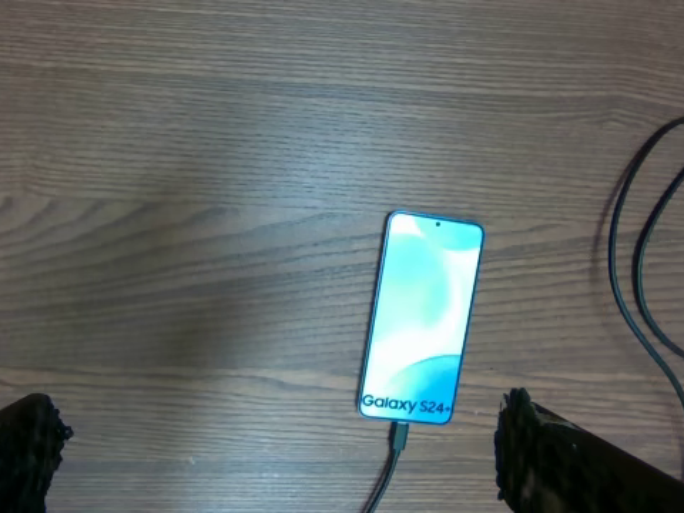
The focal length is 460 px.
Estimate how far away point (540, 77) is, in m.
0.349
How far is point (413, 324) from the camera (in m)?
0.348
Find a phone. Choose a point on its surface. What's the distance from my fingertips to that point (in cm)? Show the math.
Where the fingertips would meet: pixel (280, 420), depth ≈ 9.5 cm
Phone: pixel (433, 244), depth ≈ 34.3 cm
Forward = object depth − fingertip depth = 34.3 − 9.5 = 24.8 cm
Right of the fingertips ≈ 11.1 cm
Down from the fingertips ≈ -4.3 cm
Distance = √(forward² + right² + down²) = √(24.8² + 11.1² + (-4.3)²) = 27.5 cm
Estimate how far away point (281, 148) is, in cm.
33.5
